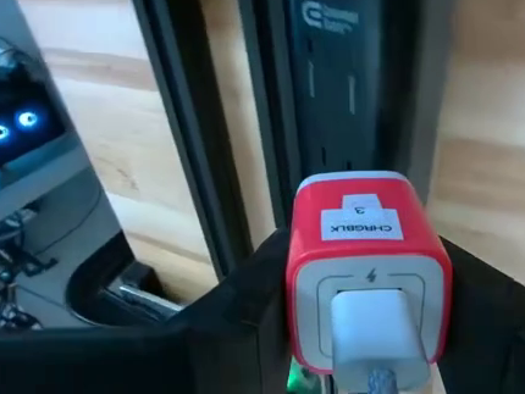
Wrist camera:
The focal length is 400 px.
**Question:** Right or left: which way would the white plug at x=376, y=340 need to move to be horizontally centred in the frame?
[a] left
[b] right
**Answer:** a

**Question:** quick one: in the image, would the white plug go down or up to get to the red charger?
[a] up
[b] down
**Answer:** a

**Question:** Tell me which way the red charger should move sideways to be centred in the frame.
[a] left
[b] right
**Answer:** a

